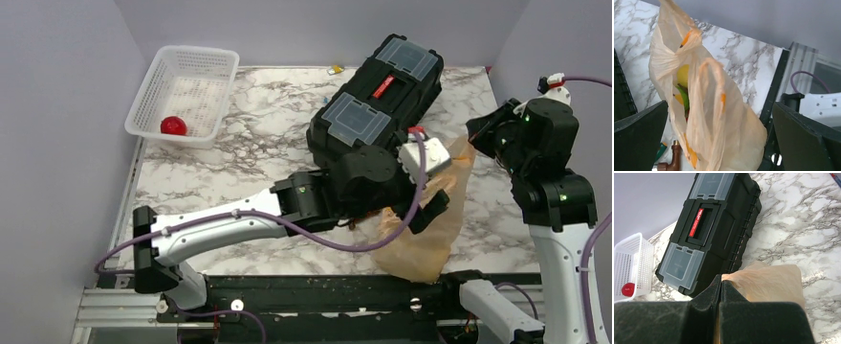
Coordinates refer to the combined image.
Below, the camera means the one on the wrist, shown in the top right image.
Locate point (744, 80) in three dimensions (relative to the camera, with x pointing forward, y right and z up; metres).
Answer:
(0.556, 0.054, 0.016)

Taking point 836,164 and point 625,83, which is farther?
point 625,83

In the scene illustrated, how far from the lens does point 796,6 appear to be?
20.00 inches

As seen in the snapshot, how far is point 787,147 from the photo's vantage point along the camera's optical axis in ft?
0.372

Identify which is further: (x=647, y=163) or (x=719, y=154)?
(x=719, y=154)

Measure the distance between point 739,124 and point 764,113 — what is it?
0.572 ft

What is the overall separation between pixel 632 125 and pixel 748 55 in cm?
53.4

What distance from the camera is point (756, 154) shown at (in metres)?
0.361

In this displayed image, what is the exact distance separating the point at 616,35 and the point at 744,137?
579mm

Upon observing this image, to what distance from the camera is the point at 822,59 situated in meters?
0.600

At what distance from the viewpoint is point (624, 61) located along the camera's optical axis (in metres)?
0.572

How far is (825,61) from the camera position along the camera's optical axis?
0.596 m

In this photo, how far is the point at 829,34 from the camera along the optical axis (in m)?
0.539

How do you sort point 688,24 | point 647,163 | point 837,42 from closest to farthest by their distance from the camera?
point 647,163
point 688,24
point 837,42

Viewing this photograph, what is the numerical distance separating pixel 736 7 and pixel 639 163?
587mm

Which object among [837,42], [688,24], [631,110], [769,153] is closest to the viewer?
[688,24]

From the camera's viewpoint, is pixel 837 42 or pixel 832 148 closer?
pixel 832 148

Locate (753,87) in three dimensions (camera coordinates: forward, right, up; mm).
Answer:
(547, 82, -5)

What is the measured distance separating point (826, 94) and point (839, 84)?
29.1 centimetres

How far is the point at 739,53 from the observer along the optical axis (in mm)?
602

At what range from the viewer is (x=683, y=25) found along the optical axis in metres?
0.239

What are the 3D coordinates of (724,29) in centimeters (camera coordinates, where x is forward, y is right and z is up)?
(64.8, -1.2, 20.8)

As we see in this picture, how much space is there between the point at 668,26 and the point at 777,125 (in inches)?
7.61
